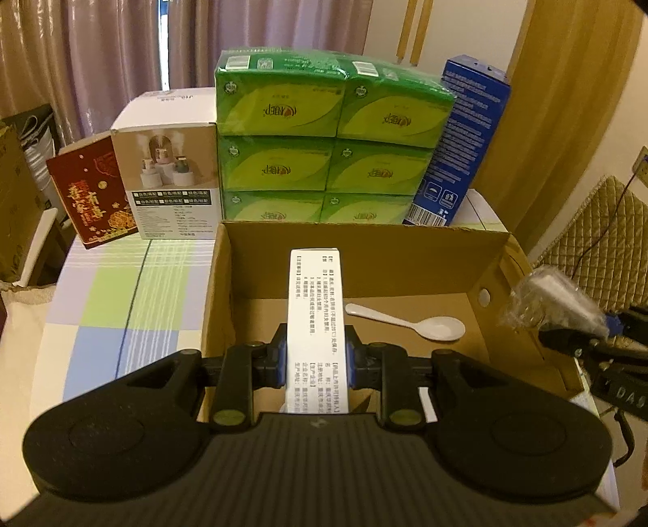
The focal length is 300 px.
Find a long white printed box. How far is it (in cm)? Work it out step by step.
Location: (316, 361)
Opposite edges: (287, 331), (344, 331)
Size in pixels = 344 - 287 = 57 px
Physical size ≈ 2.5 cm
Depth = focal length × physical size / size in pixels = 300 × 2.5 / 57 = 13.2 cm
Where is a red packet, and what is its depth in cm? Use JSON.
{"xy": [84, 172], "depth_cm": 28.4}
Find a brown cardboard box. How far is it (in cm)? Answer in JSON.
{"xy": [410, 273], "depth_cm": 35.5}
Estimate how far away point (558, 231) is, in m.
0.773
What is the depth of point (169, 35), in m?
0.815
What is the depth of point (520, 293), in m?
0.168
